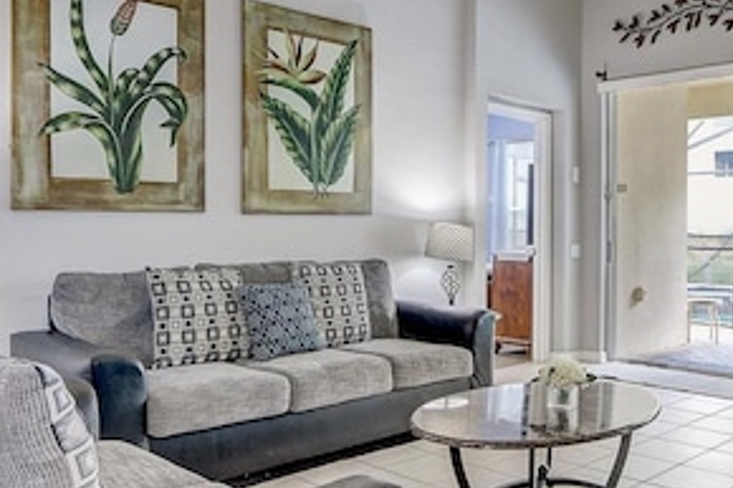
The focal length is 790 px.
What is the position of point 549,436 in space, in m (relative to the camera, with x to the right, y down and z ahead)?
(0.62, 0.64, 2.58)

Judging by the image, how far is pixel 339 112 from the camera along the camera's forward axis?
195 inches

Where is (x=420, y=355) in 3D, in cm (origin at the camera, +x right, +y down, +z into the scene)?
(31, 58, 418)

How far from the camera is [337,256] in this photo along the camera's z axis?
5003 mm

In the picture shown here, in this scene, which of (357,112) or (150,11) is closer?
(150,11)

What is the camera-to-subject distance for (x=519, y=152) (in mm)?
8828

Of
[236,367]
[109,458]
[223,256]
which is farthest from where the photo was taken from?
[223,256]

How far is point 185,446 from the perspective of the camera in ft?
11.2

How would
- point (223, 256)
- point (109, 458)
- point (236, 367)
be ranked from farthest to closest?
point (223, 256) > point (236, 367) > point (109, 458)

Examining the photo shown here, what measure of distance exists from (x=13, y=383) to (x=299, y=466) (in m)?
2.57

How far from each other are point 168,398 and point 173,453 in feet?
0.77

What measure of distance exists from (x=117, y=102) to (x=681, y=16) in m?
4.04

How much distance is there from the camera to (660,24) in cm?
582

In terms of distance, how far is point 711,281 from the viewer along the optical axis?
5.69 metres

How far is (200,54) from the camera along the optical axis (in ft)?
14.3

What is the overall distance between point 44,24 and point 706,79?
4290mm

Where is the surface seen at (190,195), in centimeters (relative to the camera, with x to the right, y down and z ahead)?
(-88, -26, 437)

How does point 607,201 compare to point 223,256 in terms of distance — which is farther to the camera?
point 607,201

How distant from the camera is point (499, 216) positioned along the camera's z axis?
8.84 metres

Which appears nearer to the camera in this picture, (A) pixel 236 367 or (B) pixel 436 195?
(A) pixel 236 367

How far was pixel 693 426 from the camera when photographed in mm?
4233

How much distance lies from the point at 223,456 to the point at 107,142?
5.36 feet

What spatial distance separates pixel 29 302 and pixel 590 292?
4.15m
